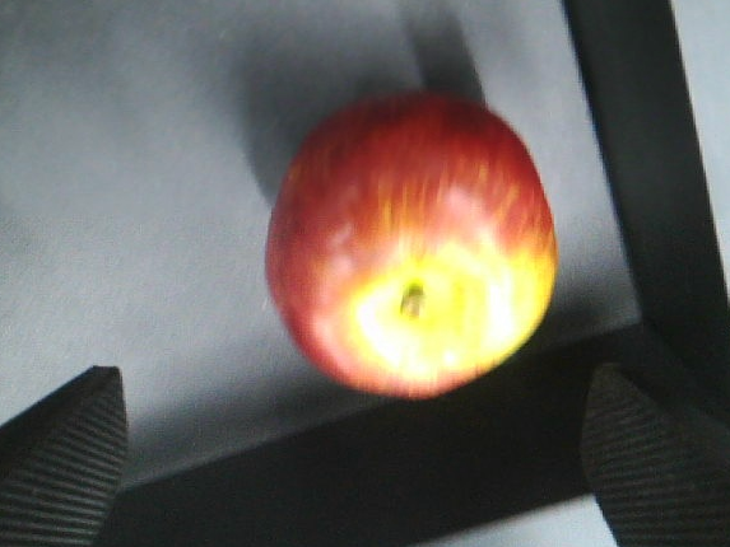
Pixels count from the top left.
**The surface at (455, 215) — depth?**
Approx. 13.3 cm.

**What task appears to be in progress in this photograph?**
The gripper appears to be positioned to pick up an apple from a dark tray or box.

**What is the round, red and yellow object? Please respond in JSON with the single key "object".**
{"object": "apple"}

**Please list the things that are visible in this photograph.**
A red and yellow apple, a dark tray or box with black edges, and two ridged dark gripper fingers are visible.

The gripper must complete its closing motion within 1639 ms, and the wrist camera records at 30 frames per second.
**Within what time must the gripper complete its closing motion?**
The gripper must complete its closing motion within 1639 ms.

